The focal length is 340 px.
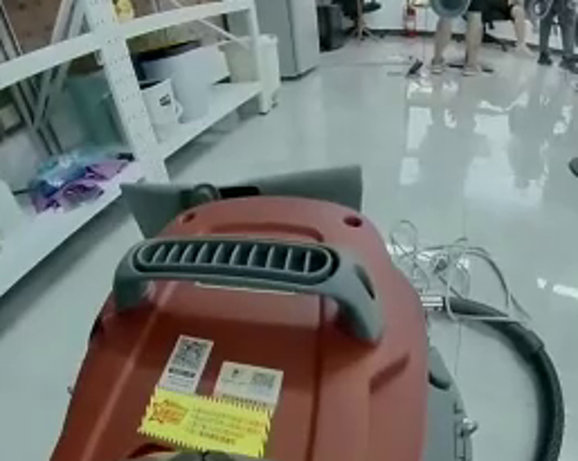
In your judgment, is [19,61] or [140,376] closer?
[140,376]

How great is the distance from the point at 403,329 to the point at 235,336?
0.291ft

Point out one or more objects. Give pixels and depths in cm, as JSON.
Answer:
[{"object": "yellow label", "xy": [208, 423], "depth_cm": 12.7}, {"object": "vacuum cleaner", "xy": [268, 349], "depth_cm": 15.5}]

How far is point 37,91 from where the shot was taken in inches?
43.17

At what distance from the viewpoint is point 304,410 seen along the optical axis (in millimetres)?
133

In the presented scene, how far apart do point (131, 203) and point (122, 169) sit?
0.698 meters

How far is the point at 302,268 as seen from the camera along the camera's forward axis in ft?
0.498

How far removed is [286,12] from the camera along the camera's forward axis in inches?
86.58

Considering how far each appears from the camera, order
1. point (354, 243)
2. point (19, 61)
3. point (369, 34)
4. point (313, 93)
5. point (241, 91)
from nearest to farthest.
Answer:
point (354, 243) < point (19, 61) < point (241, 91) < point (313, 93) < point (369, 34)

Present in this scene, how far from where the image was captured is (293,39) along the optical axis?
2.299 meters

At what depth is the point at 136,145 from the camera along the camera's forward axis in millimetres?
992

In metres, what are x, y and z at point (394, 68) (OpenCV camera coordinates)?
(0.850, -1.269, 2.656)

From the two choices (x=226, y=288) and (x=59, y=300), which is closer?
(x=226, y=288)

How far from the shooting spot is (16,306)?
73.4 cm

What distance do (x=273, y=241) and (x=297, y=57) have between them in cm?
254.5

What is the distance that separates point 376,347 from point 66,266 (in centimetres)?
100.6

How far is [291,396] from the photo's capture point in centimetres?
13.7

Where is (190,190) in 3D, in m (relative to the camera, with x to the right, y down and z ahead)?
(-0.097, -0.042, 0.329)
